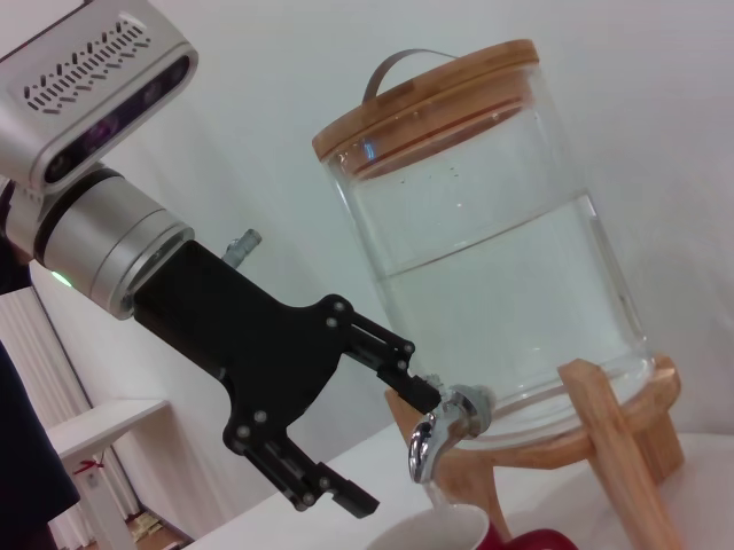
What depth does the camera see point (310, 91) at? [centimetres] Leave out the unit.

81.7

Point (420, 314) closer than 30cm to the lens? Write 1 for yes and 0 for no.

0

Need to know if point (90, 276) is further from the camera than point (419, 233). Write 1 for yes and 0 for no.

0

Is it point (403, 360) or point (293, 360) that's farther from the camera?

point (403, 360)

depth from camera for point (104, 218)
[centimetres] Leave out the unit.

31.0

Not the pixel distance, the real one: how far is point (293, 360) from point (310, 91)? [centimetres] Leave out the unit.

55.8

